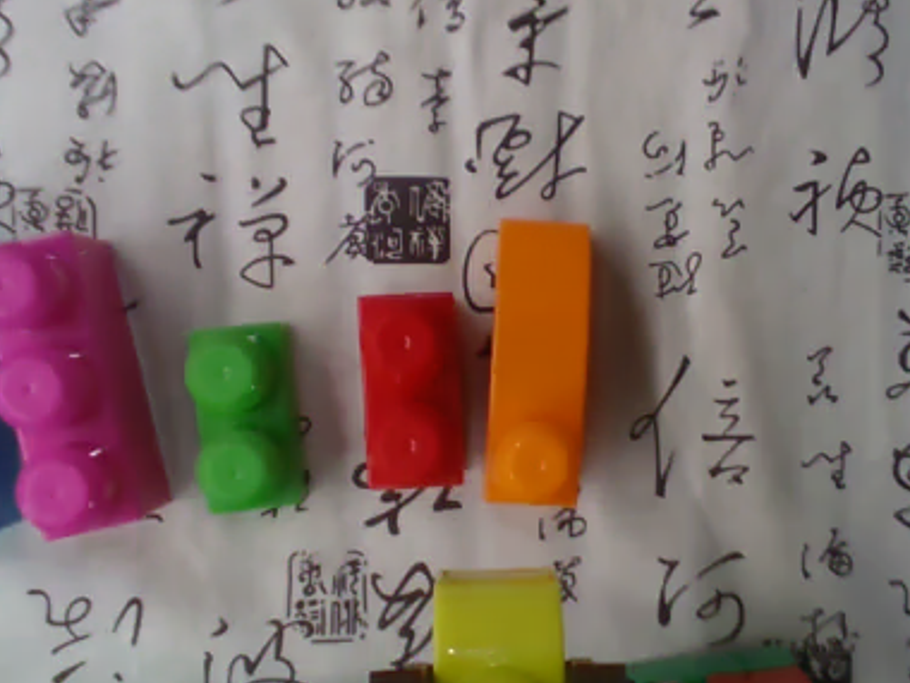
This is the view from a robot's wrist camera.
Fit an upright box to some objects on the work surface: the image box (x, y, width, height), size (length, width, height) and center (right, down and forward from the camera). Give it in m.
green toy block: [184, 324, 123, 189]; [0.059, 0.030, 0.037]; [-0.067, 0.025, 0.362] m
orange toy block: [484, 220, 108, 288]; [0.088, 0.031, 0.055]; [0.027, 0.005, 0.351] m

